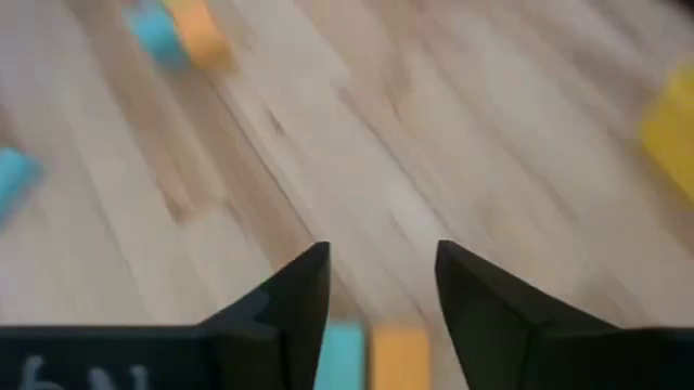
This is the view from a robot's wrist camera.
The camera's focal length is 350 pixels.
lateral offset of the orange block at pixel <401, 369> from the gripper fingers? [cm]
Right by 1.8 cm.
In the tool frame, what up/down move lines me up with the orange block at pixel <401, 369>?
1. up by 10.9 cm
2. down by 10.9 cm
2
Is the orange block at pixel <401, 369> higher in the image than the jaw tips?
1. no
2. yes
1
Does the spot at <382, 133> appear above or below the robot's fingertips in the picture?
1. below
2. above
2
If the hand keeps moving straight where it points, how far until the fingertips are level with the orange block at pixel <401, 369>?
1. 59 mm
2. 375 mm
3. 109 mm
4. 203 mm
1
